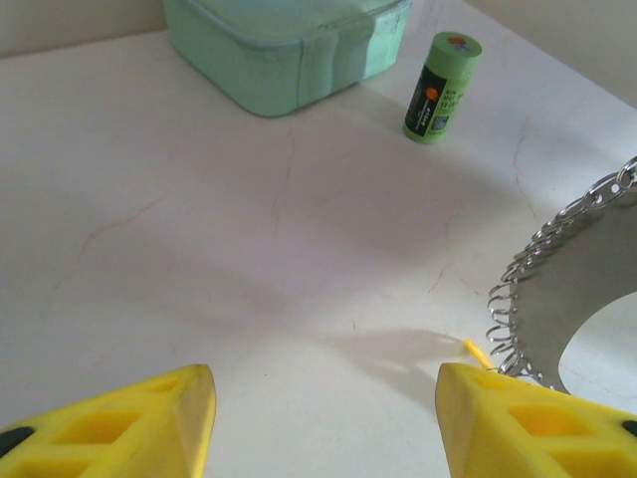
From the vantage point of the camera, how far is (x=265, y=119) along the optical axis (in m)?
0.442

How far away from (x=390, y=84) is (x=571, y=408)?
50.6 cm

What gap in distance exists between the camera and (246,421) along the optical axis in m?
0.260

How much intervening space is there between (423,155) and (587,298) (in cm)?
27.2

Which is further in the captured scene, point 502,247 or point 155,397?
point 502,247

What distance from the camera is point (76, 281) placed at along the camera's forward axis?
0.303 meters

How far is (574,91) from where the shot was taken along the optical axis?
0.565 metres

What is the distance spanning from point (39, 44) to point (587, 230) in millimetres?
620

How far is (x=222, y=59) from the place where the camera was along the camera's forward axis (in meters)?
0.417

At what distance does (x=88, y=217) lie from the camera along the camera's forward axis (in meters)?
0.338

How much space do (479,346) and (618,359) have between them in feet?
0.393

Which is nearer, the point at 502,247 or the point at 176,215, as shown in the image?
the point at 176,215

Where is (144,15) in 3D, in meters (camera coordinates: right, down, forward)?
(-0.241, -0.308, 0.536)

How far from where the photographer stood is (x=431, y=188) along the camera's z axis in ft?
1.345

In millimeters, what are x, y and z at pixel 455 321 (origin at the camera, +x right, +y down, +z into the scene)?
(112, 68, 322)

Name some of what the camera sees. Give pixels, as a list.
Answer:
- keyring [523,280]

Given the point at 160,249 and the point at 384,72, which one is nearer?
the point at 160,249

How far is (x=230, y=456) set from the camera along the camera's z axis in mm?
247
